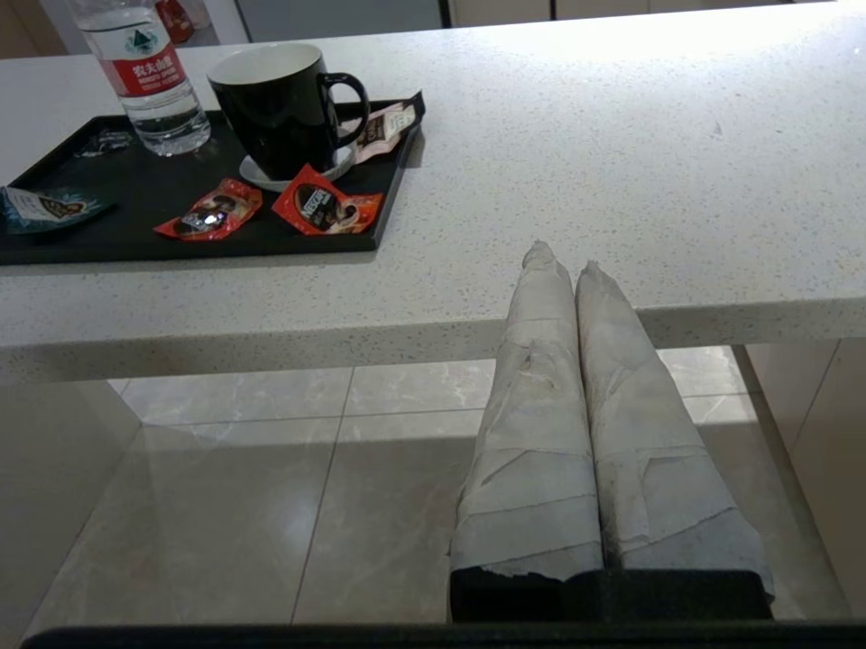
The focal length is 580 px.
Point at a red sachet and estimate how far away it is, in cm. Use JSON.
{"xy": [314, 205], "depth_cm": 45.1}
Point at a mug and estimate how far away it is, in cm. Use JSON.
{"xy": [270, 82], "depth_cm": 43.4}
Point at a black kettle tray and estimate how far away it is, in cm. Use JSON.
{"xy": [153, 186], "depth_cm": 52.5}
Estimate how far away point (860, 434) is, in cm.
92.3
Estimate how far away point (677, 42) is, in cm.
69.1
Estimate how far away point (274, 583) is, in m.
1.142
